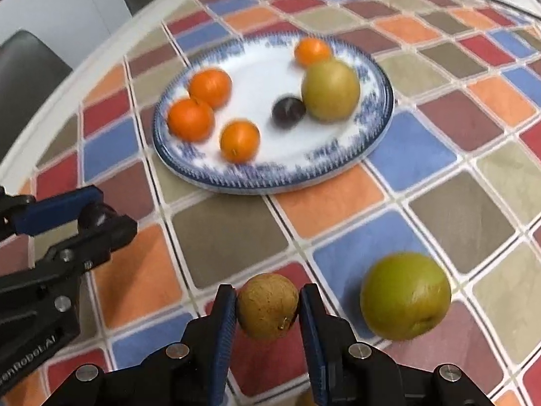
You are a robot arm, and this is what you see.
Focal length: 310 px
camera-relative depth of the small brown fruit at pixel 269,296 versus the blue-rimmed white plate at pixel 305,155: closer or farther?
closer
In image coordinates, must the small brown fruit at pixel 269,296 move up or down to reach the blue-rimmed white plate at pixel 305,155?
up
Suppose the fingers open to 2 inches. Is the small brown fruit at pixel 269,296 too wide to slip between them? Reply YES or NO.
NO
